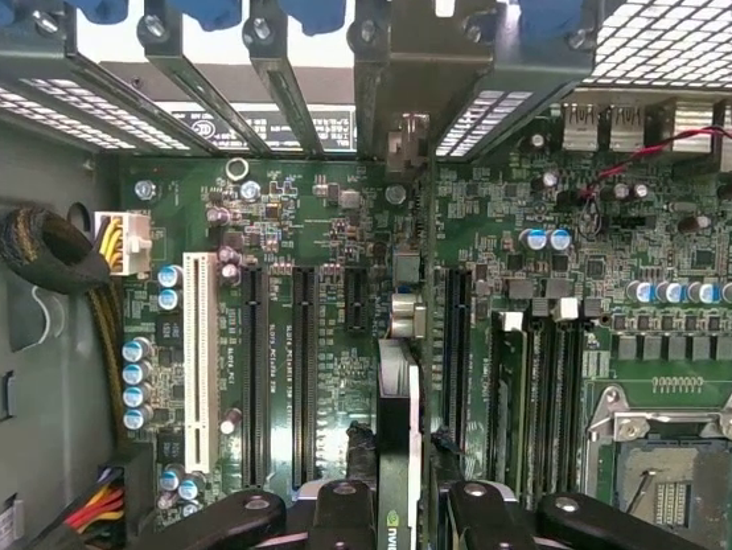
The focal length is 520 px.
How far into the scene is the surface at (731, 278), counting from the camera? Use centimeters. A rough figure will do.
21 centimeters

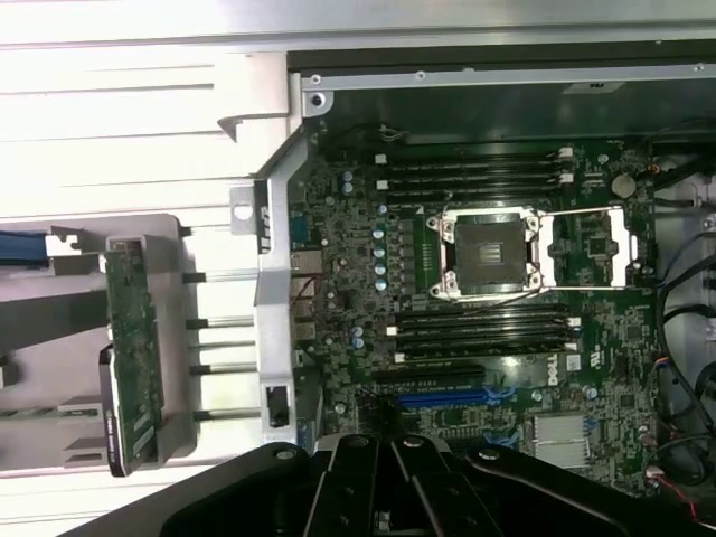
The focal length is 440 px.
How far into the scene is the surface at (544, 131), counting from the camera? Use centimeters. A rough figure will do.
34 centimeters

